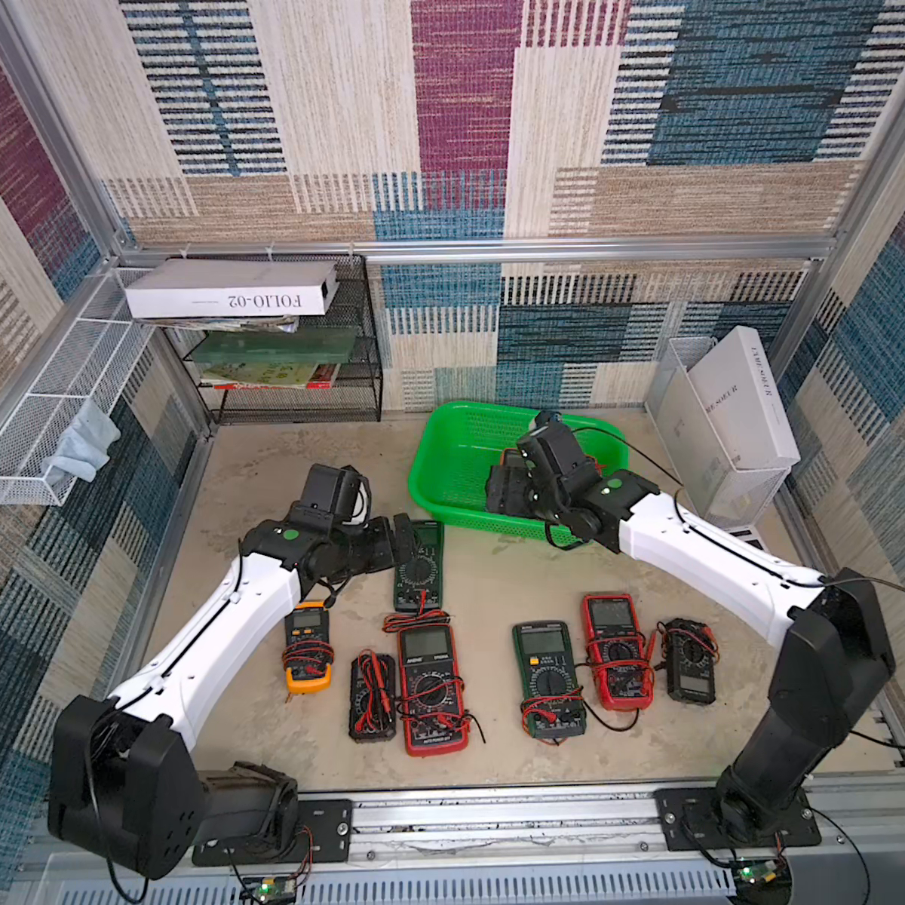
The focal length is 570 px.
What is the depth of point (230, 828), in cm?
57.1
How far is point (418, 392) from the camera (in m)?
1.226
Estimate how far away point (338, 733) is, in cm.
82.7
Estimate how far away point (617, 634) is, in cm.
87.1
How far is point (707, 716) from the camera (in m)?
0.844
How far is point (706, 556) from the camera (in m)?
0.535
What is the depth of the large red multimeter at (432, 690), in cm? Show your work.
Actual size ≈ 9.5 cm
Edge pixels: (399, 694), (464, 686)
Apparent size = √((464 - 399)² + (694 - 686)²) = 65 px
Depth = focal length · actual size / apparent size = 570 · 9.5 / 65 = 83.3 cm
